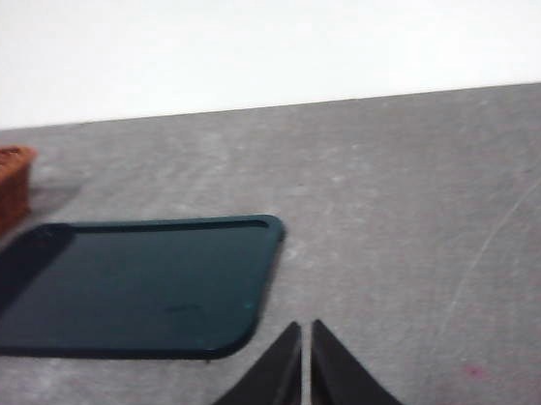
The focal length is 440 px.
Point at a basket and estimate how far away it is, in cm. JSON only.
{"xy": [6, 189], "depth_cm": 43.8}
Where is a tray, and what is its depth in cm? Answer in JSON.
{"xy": [132, 284], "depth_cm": 35.2}
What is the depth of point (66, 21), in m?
0.672
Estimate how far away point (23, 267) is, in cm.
39.3
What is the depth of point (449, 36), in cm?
61.7
